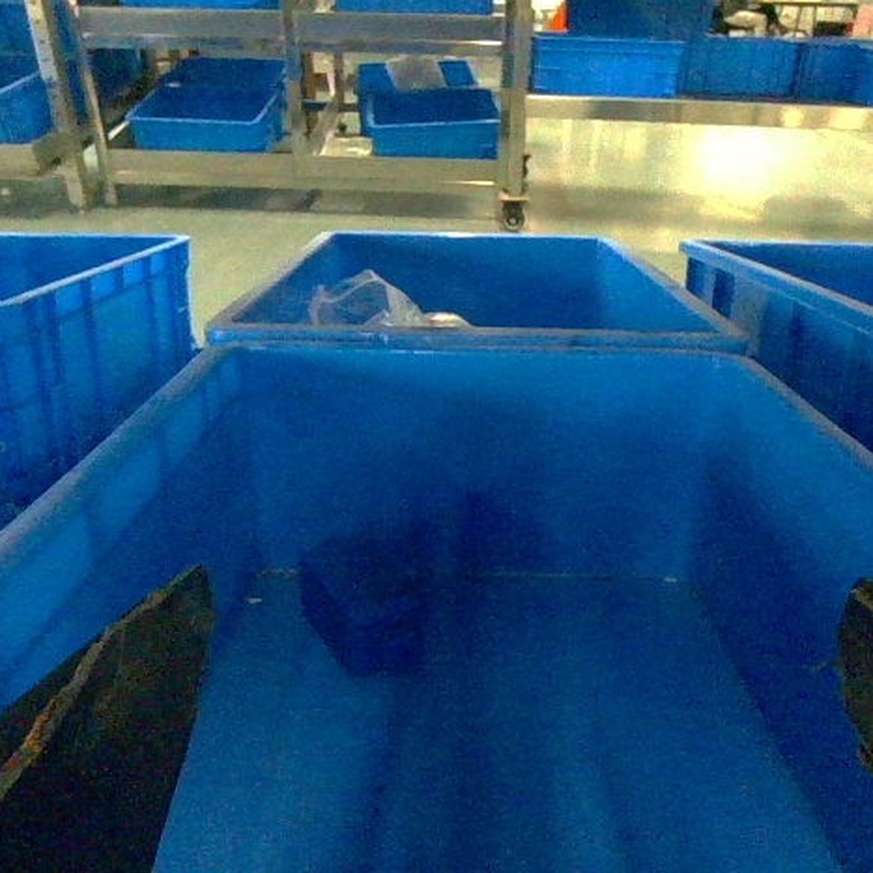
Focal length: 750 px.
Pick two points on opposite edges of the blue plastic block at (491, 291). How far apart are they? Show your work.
Actual span ≈ 34.6 cm
Edges: (257, 287), (691, 295)
Apparent span = sqrt((691 - 257)^2 + (295 - 287)^2) = 434 px
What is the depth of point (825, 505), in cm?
33.4
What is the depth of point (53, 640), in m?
0.25
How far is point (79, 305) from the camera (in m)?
0.65
